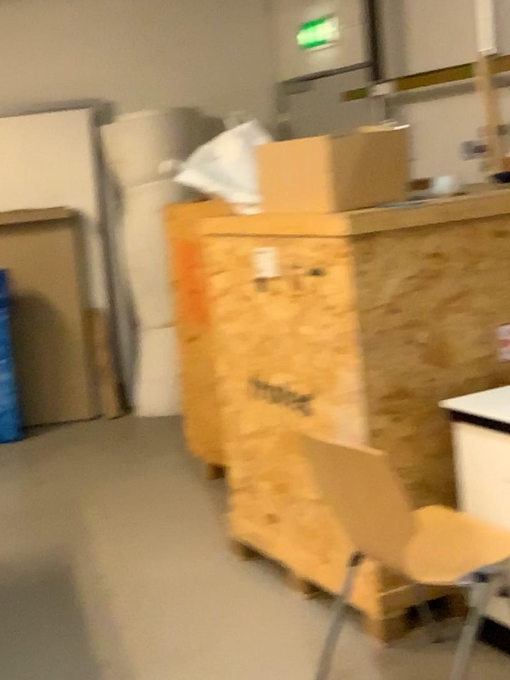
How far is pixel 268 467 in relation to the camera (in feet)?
11.7

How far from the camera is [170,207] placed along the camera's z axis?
3.88 metres

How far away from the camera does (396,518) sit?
2.70m

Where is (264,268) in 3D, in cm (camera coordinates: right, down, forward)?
(3, -24, 345)

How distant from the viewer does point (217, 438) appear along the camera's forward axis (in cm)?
410

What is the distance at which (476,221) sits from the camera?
11.4 ft

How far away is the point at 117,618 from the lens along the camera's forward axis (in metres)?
3.66

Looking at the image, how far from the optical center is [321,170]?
131 inches

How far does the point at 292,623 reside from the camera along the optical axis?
352 cm

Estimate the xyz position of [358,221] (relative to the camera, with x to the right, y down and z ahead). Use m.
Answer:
(0.33, -0.38, 3.24)

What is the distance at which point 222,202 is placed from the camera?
368cm

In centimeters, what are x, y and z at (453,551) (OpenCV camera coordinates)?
(54, 57, 286)
